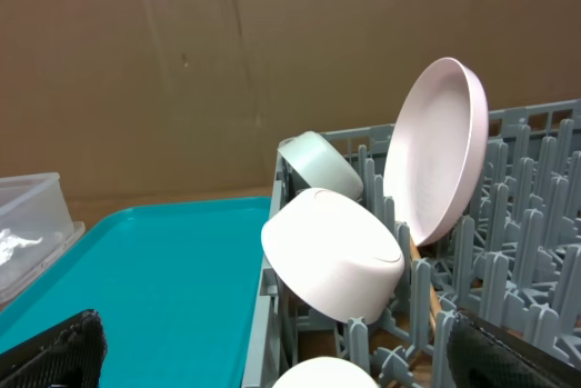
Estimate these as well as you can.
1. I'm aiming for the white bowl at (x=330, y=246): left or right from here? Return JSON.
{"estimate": "right"}
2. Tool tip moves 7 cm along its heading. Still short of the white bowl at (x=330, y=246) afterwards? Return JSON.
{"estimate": true}
